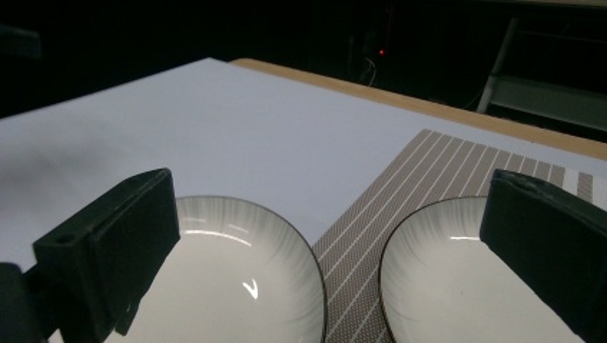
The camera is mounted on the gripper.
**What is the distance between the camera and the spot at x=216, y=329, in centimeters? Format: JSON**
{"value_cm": 18.9}

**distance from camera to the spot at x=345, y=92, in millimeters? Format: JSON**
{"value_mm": 541}

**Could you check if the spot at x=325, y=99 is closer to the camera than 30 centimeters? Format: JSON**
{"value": false}

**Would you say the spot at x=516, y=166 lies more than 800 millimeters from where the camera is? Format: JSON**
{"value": false}

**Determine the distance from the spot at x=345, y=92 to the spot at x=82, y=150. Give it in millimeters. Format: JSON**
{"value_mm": 394}

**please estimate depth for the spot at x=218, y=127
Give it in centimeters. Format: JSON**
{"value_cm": 40.8}

